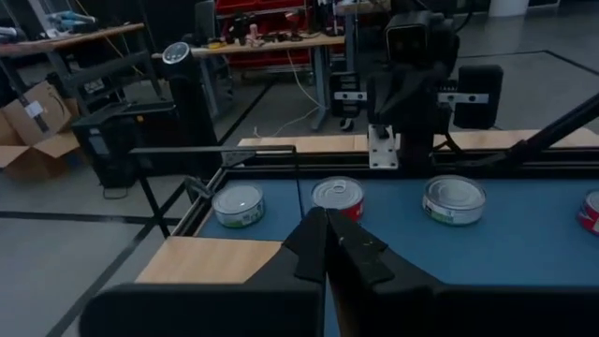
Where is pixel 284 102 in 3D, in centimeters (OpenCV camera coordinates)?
(-17.9, -74.4, 328.3)

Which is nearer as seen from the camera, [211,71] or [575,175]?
[575,175]

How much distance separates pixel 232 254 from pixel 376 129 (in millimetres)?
415

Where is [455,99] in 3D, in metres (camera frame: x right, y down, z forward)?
(0.166, -0.077, 0.325)

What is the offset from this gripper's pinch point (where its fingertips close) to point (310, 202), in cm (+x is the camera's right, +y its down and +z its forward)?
(0.5, 3.4, 40.1)

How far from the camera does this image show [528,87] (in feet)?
9.246

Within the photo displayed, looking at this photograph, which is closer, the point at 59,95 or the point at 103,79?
the point at 59,95

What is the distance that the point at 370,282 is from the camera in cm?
6.0

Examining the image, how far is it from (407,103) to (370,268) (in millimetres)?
288

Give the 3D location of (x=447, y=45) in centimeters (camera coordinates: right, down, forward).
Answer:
(16.9, -14.5, 34.7)

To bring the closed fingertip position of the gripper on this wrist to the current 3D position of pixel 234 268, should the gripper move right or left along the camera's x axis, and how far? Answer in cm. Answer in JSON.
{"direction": "left", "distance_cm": 8.9}

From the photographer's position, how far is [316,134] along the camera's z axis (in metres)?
2.532

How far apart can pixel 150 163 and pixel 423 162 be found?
2134 mm

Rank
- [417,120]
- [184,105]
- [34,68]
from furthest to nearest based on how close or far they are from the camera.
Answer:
[34,68] > [184,105] > [417,120]

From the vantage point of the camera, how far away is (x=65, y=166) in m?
2.635

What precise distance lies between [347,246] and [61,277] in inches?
78.76

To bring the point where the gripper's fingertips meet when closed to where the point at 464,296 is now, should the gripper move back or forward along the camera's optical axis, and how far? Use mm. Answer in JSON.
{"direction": "back", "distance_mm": 74}

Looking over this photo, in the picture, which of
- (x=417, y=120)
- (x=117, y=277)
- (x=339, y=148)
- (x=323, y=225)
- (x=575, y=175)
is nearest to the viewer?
(x=323, y=225)

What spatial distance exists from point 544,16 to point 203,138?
6291mm

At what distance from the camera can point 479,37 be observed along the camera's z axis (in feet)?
14.377

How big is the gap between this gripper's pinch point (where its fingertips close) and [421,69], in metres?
0.280

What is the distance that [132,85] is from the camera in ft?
12.412

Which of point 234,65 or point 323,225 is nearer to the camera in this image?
point 323,225

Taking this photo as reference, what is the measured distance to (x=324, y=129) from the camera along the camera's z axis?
2613 millimetres

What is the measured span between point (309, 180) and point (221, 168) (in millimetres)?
180

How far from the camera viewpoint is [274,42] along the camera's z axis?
2.425 meters

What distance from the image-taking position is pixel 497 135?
0.612m
